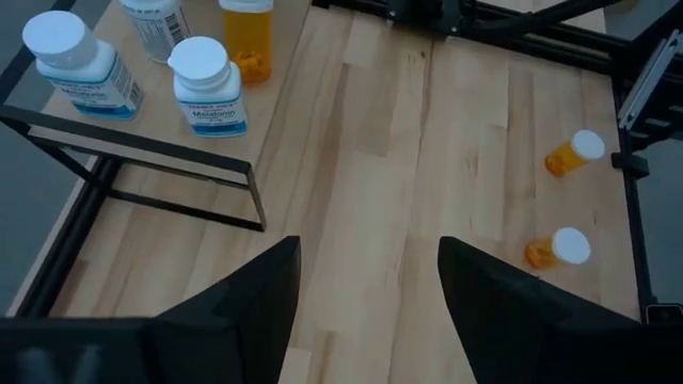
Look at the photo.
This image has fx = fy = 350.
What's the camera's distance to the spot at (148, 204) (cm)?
Approx. 43.4 cm.
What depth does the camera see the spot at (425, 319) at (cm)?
Approx. 43.0 cm.
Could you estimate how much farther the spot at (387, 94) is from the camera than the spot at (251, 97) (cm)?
Approx. 20.6 cm.
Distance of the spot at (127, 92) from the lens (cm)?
Approx. 29.2 cm.
